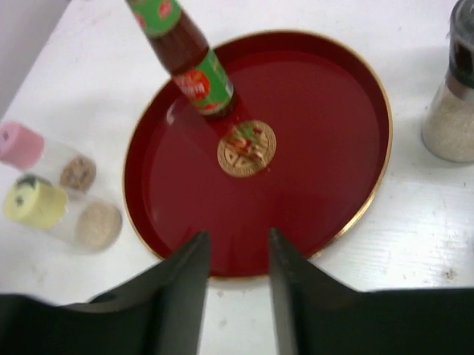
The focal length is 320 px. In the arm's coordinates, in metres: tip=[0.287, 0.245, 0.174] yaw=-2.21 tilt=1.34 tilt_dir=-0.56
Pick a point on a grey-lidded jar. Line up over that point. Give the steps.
Grey-lidded jar: at (464, 122)
Going straight down, the gripper lands at: (306, 289)
Gap right in the picture ≈ 0.142 m
Gap up in the picture ≈ 0.102 m
Picture right, in the arm's axes = (cos(yaw), sin(yaw)) = (cos(-2.21), sin(-2.21)) = (-0.597, -0.803)
Picture up, in the arm's axes = (-sin(yaw), cos(yaw)) = (0.803, -0.597)
Move = gap right × picture right + gap up × picture up = 0.142 × (-0.597, -0.803) + 0.102 × (0.803, -0.597) = (-0.003, -0.175) m
Goal = tip + move = (0.287, 0.245) + (-0.003, -0.175) = (0.284, 0.070) m
Distance to move = √((-0.003)² + (-0.175)²) = 0.175 m
Lined up already (within 0.02 m)? 0.175 ≥ 0.02, so no
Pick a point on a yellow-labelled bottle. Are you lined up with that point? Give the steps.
Yellow-labelled bottle: at (82, 220)
Going straight down, the gripper lands at: (306, 289)
Gap right in the picture ≈ -0.221 m
Gap up in the picture ≈ 0.078 m
Picture right, in the arm's axes = (cos(yaw), sin(yaw)) = (cos(-2.21), sin(-2.21)) = (-0.597, -0.803)
Picture up, in the arm's axes = (-sin(yaw), cos(yaw)) = (0.803, -0.597)
Move = gap right × picture right + gap up × picture up = -0.221 × (-0.597, -0.803) + 0.078 × (0.803, -0.597) = (0.195, 0.131) m
Goal = tip + move = (0.287, 0.245) + (0.195, 0.131) = (0.482, 0.376) m
Distance to move = √(0.195² + 0.131²) = 0.235 m
Lined up (within 0.02 m)? 0.235 ≥ 0.02, so no
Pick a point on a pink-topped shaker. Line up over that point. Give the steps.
Pink-topped shaker: at (18, 146)
Going straight down, the gripper lands at: (306, 289)
Gap right in the picture ≈ -0.283 m
Gap up in the picture ≈ 0.156 m
Picture right, in the arm's axes = (cos(yaw), sin(yaw)) = (cos(-2.21), sin(-2.21)) = (-0.597, -0.803)
Picture up, in the arm's axes = (-sin(yaw), cos(yaw)) = (0.803, -0.597)
Move = gap right × picture right + gap up × picture up = -0.283 × (-0.597, -0.803) + 0.156 × (0.803, -0.597) = (0.294, 0.134) m
Goal = tip + move = (0.287, 0.245) + (0.294, 0.134) = (0.581, 0.379) m
Distance to move = √(0.294² + 0.134²) = 0.323 m
Lined up already (within 0.02 m)? 0.323 ≥ 0.02, so no
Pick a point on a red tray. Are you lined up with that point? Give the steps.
Red tray: at (314, 99)
Going straight down, the gripper lands at: (306, 289)
Gap right in the picture ≈ 0.031 m
Gap up in the picture ≈ 0.200 m
Picture right, in the arm's axes = (cos(yaw), sin(yaw)) = (cos(-2.21), sin(-2.21)) = (-0.597, -0.803)
Picture up, in the arm's axes = (-sin(yaw), cos(yaw)) = (0.803, -0.597)
Move = gap right × picture right + gap up × picture up = 0.031 × (-0.597, -0.803) + 0.200 × (0.803, -0.597) = (0.142, -0.144) m
Goal = tip + move = (0.287, 0.245) + (0.142, -0.144) = (0.429, 0.101) m
Distance to move = √(0.142² + (-0.144)²) = 0.202 m
Lined up (within 0.02 m)? 0.202 ≥ 0.02, so no
